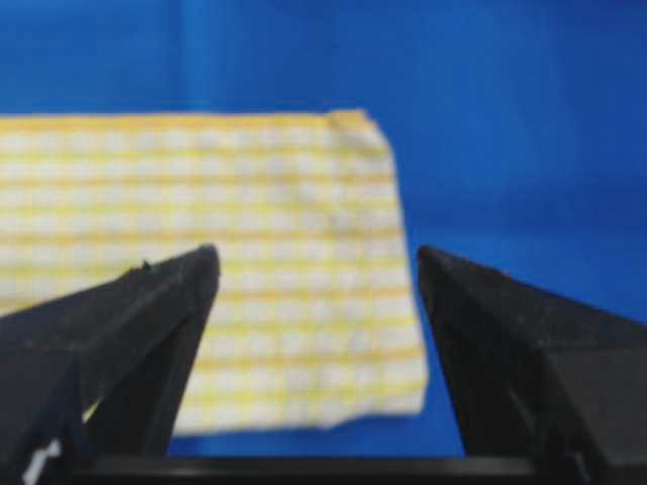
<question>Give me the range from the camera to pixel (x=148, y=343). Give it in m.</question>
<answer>0.108 m, roughly.</answer>
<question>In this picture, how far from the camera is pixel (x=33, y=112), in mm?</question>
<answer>Looks like 274 mm.</answer>
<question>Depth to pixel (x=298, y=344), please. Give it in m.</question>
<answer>That's 0.255 m.</answer>
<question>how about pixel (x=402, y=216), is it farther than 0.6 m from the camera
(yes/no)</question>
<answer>no</answer>
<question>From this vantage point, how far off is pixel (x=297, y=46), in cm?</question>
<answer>Roughly 30.1 cm.</answer>
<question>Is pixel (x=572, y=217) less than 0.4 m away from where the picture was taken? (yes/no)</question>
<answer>yes</answer>
